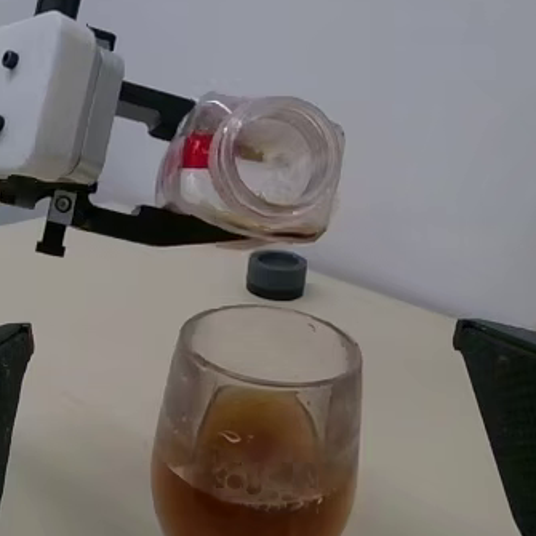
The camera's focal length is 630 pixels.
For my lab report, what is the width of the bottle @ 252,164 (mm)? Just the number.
56
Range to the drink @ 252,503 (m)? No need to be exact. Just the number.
0.18
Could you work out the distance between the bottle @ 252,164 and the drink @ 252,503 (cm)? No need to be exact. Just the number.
10
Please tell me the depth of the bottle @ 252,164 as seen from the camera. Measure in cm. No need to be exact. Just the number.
20
